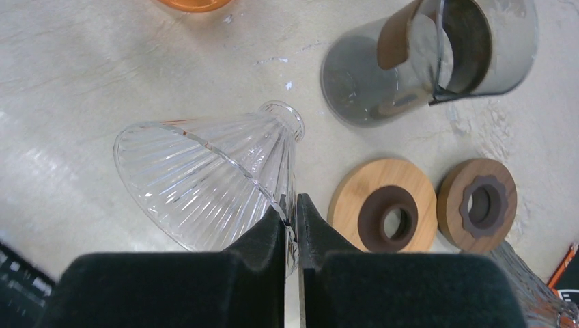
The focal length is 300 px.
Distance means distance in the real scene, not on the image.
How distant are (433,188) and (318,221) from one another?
9.28 inches

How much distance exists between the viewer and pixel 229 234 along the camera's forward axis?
162mm

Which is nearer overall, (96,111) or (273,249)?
(273,249)

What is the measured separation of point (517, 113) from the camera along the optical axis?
0.349 metres

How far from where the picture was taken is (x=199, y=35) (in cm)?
23.1

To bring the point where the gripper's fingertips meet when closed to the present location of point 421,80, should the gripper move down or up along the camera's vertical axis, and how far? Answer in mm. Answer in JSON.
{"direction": "up", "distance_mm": 68}

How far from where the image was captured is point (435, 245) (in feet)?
1.054

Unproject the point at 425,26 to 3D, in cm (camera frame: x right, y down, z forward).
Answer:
(7.0, -7.6, 15.8)

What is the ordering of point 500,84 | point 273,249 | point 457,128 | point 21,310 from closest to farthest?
1. point 273,249
2. point 500,84
3. point 21,310
4. point 457,128

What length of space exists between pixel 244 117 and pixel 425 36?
0.463 feet

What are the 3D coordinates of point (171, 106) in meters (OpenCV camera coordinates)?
(-0.096, -0.048, 0.228)

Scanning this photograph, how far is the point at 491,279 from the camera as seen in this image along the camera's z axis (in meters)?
0.032

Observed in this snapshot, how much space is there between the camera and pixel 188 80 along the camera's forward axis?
231 millimetres

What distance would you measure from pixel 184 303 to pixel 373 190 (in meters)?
0.260

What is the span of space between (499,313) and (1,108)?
278 millimetres

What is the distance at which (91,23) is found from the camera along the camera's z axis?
208 mm

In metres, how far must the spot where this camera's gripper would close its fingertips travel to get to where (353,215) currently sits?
0.137

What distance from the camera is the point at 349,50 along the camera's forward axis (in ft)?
0.872

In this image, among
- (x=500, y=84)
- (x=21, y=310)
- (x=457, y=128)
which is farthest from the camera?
(x=457, y=128)

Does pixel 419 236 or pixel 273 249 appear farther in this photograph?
pixel 419 236

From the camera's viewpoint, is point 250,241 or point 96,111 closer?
point 250,241

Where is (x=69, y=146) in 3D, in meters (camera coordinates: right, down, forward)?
(-0.160, -0.016, 0.209)

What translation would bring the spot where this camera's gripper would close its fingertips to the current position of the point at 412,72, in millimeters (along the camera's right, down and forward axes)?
(72, -73, 28)

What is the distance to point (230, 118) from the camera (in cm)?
23.7

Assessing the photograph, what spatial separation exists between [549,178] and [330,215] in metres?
0.313

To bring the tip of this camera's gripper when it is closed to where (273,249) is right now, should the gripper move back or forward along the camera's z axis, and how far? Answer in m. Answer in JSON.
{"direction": "back", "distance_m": 0.071}

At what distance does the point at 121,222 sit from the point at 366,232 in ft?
0.672
